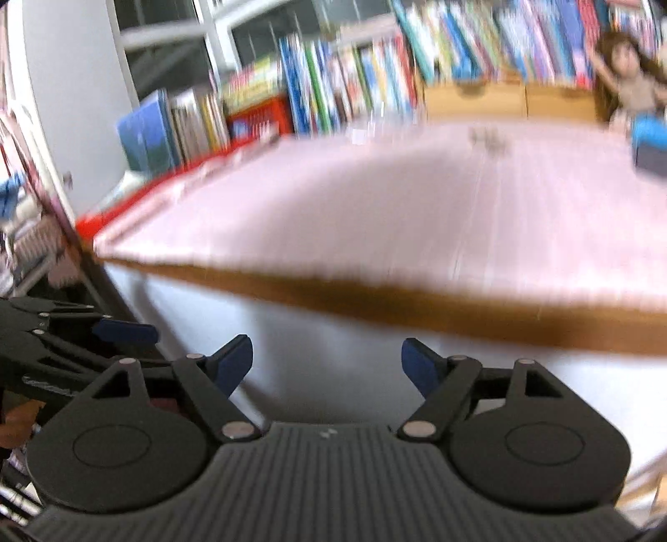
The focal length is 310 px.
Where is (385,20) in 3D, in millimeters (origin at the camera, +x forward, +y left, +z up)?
(583, -138, 610)

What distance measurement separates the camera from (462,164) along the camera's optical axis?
1.075ft

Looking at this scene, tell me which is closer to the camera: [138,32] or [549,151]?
[549,151]

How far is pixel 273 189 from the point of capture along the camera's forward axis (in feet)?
1.362

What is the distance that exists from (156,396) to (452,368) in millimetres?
89

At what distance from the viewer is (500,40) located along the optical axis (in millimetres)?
498

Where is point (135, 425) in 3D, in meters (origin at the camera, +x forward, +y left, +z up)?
(0.050, 0.041, -0.034)

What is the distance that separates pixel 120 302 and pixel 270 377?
1.862 feet

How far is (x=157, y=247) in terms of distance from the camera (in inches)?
14.15

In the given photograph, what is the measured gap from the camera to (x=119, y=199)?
0.613m

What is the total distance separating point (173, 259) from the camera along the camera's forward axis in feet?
1.064

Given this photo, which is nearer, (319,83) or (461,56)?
(461,56)

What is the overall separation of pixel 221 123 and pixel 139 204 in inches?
17.14

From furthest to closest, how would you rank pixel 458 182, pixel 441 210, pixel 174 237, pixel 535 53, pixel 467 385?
pixel 535 53 → pixel 174 237 → pixel 458 182 → pixel 441 210 → pixel 467 385

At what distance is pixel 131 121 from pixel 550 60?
40.99 inches

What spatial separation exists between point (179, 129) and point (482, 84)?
2.469ft

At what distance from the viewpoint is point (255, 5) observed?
797 millimetres

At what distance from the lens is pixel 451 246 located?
19.7cm

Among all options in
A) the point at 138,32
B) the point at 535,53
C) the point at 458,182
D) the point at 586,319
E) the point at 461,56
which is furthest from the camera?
the point at 138,32

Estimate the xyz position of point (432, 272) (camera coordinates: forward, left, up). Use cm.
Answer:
(18.2, -6.2, -0.3)

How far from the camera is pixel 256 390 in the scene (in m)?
0.577

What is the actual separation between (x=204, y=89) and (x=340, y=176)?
3.020 ft

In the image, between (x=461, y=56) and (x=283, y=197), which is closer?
(x=283, y=197)
